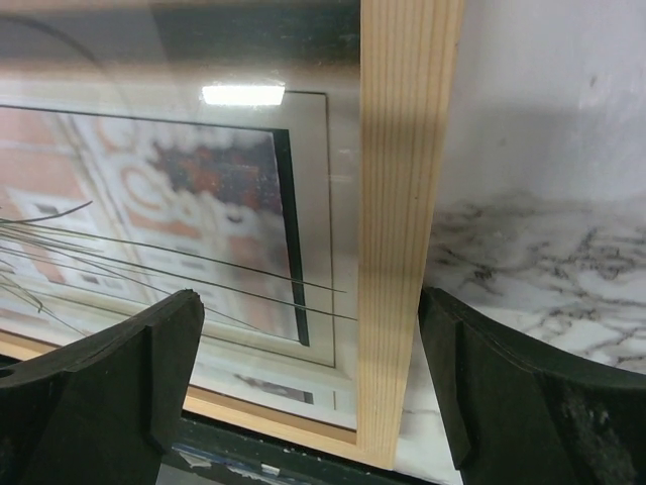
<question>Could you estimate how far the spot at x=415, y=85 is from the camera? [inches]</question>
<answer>3.7</answer>
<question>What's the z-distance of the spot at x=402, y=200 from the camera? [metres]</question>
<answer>0.112</answer>
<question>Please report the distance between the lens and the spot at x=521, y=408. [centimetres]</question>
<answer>7.2</answer>
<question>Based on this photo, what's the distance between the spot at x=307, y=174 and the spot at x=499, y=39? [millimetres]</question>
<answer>66</answer>
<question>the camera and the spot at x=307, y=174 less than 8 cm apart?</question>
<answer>No</answer>
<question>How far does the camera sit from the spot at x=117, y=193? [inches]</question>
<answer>6.5</answer>
